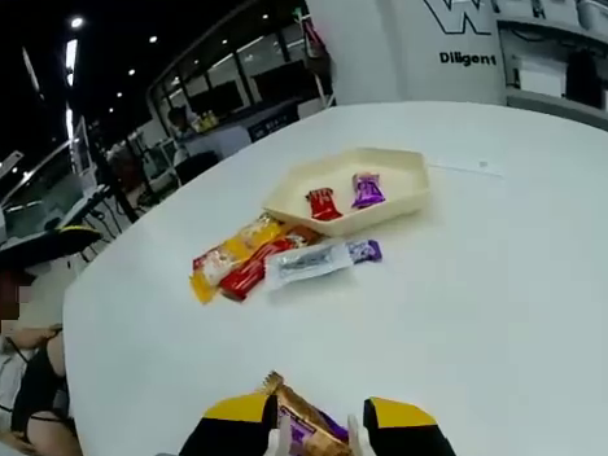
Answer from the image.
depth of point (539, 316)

0.135 m

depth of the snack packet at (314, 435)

0.118 m

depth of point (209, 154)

2.563 m

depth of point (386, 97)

2.253 m

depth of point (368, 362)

0.160 m

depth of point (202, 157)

2.579 m

